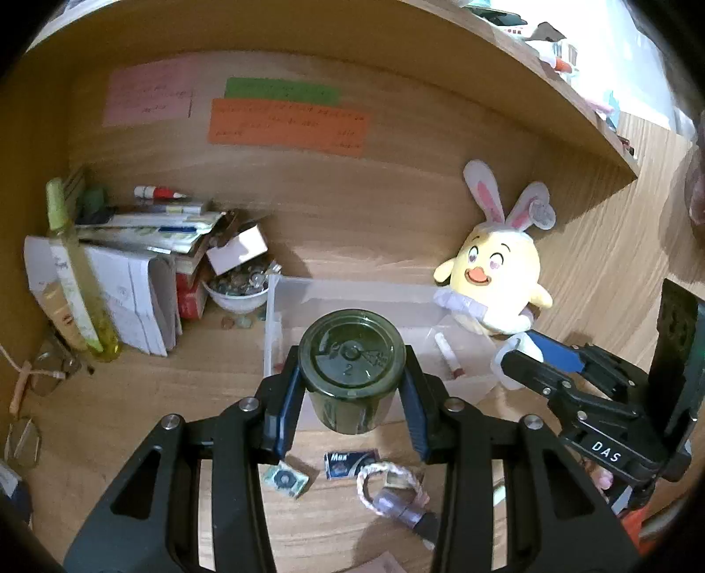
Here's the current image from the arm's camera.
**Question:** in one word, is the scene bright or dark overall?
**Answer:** bright

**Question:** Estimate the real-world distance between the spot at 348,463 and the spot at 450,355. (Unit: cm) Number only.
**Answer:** 20.8

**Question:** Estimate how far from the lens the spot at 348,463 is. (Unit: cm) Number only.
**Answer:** 21.5

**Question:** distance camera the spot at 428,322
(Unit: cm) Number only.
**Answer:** 41.5

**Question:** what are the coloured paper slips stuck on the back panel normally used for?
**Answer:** writing notes or reminders

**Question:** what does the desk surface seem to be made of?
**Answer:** light-coloured wood

